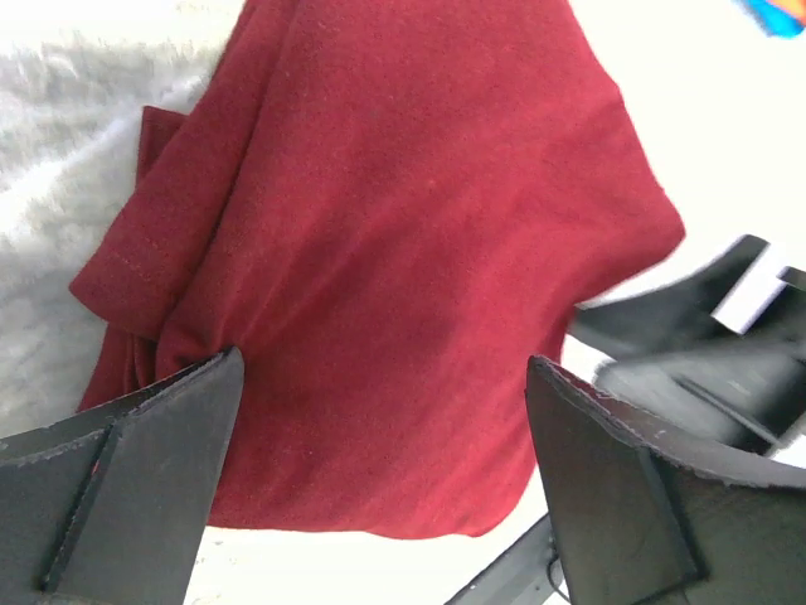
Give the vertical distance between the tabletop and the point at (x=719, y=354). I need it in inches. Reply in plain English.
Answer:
The point at (x=719, y=354) is 3.9 inches above the tabletop.
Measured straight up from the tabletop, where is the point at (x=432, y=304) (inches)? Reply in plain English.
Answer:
Measured up from the tabletop, the point at (x=432, y=304) is at 0.7 inches.
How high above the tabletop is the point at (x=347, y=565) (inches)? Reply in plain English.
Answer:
Measured up from the tabletop, the point at (x=347, y=565) is at 0.0 inches.
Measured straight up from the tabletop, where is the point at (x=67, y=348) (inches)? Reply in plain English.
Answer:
Measured up from the tabletop, the point at (x=67, y=348) is at 0.0 inches.
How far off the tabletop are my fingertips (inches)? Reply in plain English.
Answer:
To bring its tips level with the tabletop, the hand must descend 1.6 inches.
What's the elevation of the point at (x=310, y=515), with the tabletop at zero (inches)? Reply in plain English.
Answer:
The point at (x=310, y=515) is 0.7 inches above the tabletop.
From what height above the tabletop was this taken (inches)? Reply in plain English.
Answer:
The lens's height over the tabletop is 5.5 inches.
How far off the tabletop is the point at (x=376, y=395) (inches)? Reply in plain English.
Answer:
Measured up from the tabletop, the point at (x=376, y=395) is at 0.7 inches.
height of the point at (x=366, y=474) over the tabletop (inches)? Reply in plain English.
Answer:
Relative to the tabletop, the height of the point at (x=366, y=474) is 0.9 inches.
